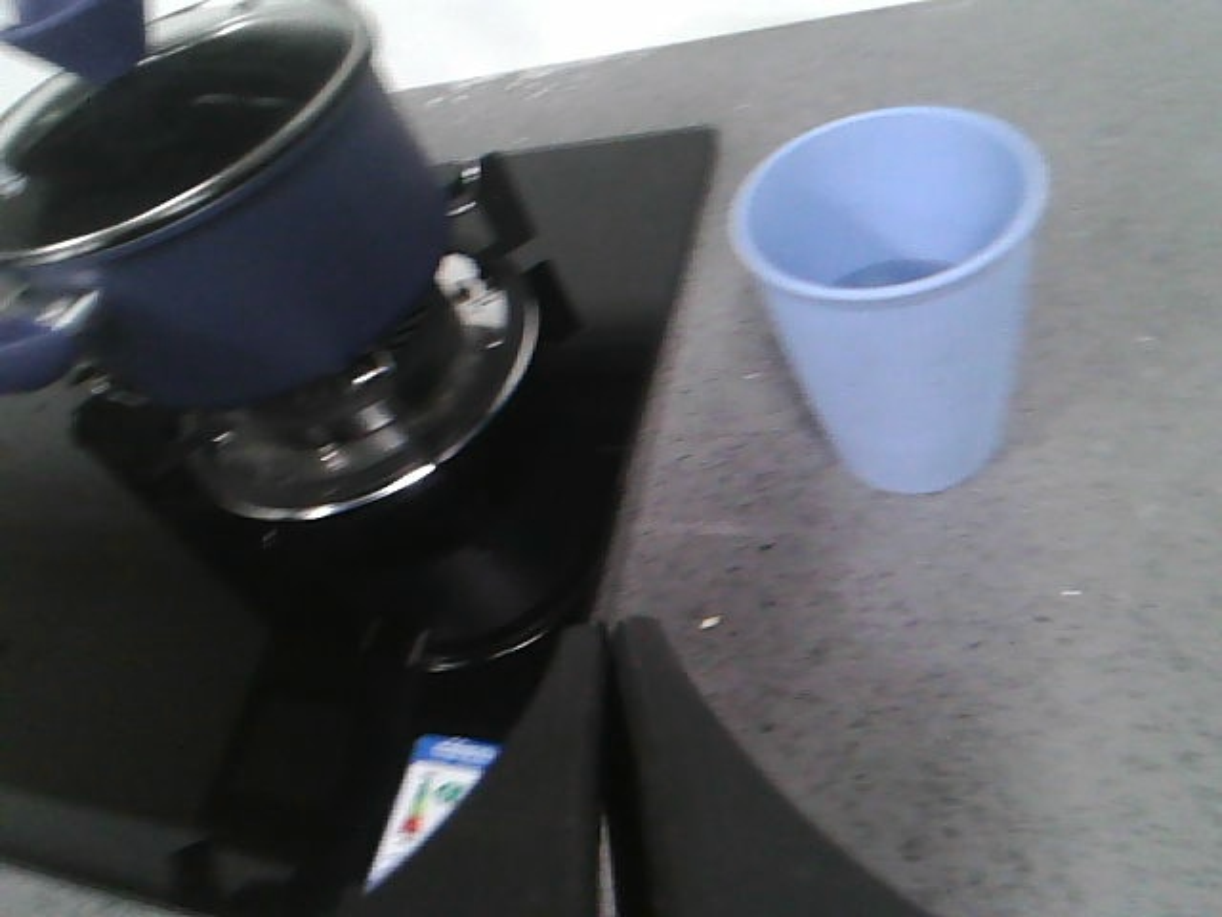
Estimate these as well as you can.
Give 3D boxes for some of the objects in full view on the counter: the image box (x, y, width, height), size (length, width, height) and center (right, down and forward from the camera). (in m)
- blue plastic cup: [731, 107, 317, 386]; [0.085, 0.080, 0.108]; [0.090, -0.042, 0.297] m

